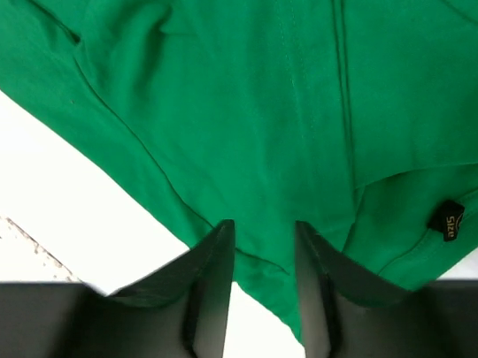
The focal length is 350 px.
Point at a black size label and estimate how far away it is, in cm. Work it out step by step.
Position in the image: (448, 221)
Opposite edges: (440, 233), (456, 203)
Apparent span = sqrt((456 - 440)**2 + (233 - 203)**2) = 34 px
Physical span ~ 1.6 cm
Depth = focal length * physical span / apparent span = 350 * 1.6 / 34 = 16.5 cm
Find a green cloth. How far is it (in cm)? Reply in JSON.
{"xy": [293, 84], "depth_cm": 16.7}
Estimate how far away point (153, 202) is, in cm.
23.3
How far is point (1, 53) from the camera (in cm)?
22.9
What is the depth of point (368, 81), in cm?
15.3
